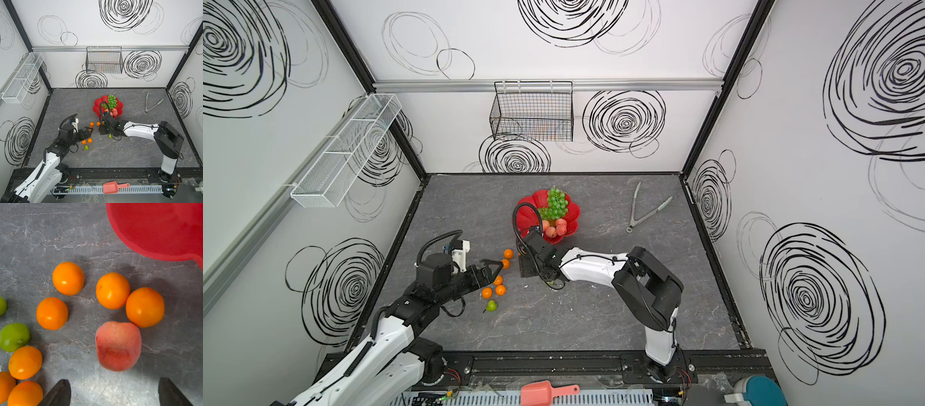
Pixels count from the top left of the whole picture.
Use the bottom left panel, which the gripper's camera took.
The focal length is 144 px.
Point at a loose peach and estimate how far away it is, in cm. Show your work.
Location: (118, 346)
Edges: (96, 346), (141, 346)
Span in the image = 141 − 96 = 45 px
Actual span ≈ 3.7 cm
Distance from the camera = focal length × actual span ÷ span in the image = 144 × 3.7 ÷ 45 = 11.8 cm
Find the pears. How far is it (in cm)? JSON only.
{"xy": [13, 337], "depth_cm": 15.9}
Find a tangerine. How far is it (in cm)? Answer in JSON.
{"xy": [144, 308], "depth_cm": 11.5}
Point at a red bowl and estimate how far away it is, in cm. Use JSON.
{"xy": [168, 221], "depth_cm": 13.1}
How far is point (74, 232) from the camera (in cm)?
17.7
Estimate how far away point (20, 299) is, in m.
0.194
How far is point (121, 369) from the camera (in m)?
0.113
